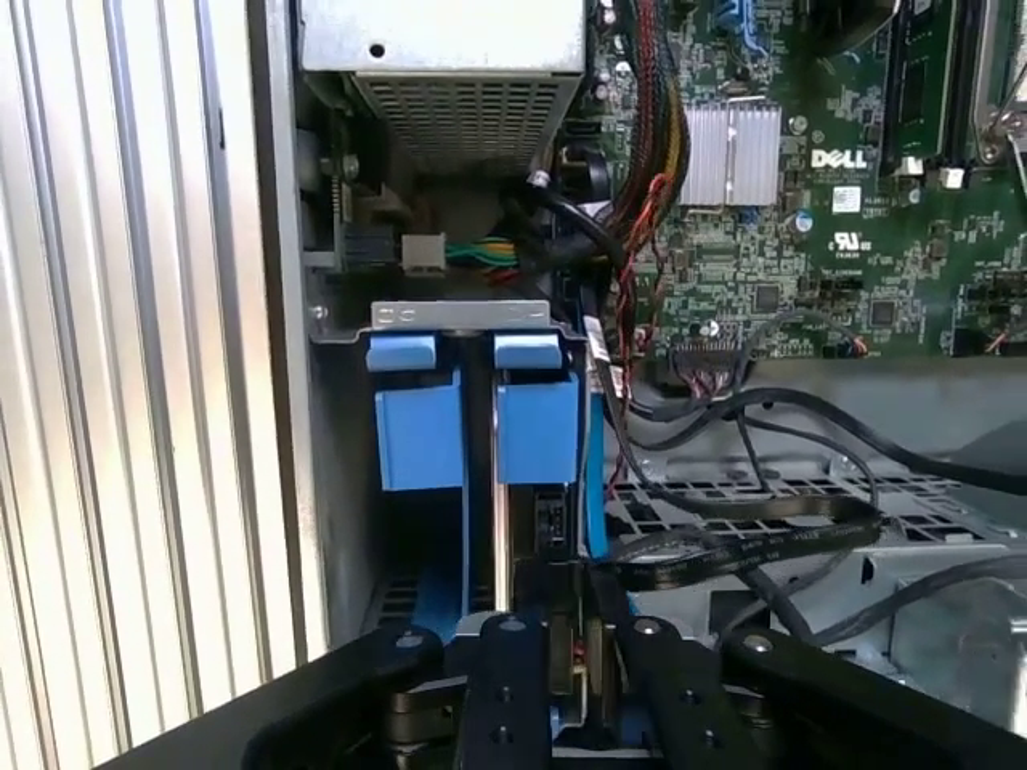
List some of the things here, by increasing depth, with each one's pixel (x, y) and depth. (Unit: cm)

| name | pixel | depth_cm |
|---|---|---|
| silver heatsink | [462, 85] | 14.7 |
| black cable | [605, 243] | 21.6 |
| black cable | [909, 594] | 22.0 |
| multicolored wire bundle | [660, 158] | 22.0 |
| multicolored wire bundle | [493, 252] | 22.7 |
| silver heatsink | [735, 146] | 28.1 |
| green motherboard | [881, 222] | 29.6 |
| black cable | [748, 348] | 29.7 |
| black cable | [669, 411] | 29.8 |
| corrugated metal panel | [145, 583] | 32.4 |

